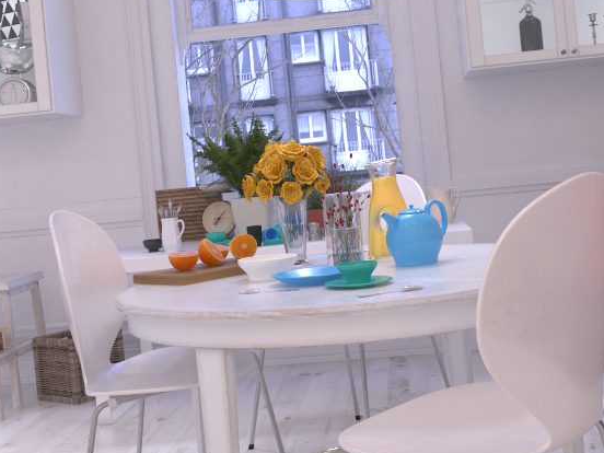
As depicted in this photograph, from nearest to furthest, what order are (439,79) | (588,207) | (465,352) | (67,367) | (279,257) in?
(588,207) → (279,257) → (465,352) → (67,367) → (439,79)

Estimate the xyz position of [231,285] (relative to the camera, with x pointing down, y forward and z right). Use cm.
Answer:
(14, 233, -17)

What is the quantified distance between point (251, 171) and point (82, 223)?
1545 mm

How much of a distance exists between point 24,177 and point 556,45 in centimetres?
253

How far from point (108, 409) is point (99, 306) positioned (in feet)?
4.32

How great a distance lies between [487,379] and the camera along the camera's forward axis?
12.6 ft

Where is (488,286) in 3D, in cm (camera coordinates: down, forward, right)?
(8, 136, 26)

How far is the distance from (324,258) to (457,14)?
6.55 ft

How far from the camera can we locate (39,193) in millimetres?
4651

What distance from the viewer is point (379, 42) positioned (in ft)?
25.4

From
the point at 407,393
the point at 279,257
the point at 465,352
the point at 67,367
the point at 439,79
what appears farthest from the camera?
the point at 439,79

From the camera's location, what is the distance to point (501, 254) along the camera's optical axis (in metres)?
1.37

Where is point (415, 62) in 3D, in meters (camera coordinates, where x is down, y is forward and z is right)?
(-0.75, 4.43, 0.52)

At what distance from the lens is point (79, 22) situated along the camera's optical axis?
4.58 m

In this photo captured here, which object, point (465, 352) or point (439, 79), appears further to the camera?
point (439, 79)

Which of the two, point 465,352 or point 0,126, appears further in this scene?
point 0,126

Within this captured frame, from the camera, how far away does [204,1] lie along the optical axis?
183 inches

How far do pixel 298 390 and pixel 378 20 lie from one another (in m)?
1.78

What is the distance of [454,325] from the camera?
187 centimetres

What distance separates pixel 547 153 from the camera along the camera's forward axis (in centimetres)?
440

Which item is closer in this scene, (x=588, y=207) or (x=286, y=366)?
(x=588, y=207)

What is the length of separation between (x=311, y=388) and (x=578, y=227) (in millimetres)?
2641

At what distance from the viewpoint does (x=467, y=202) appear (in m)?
4.45
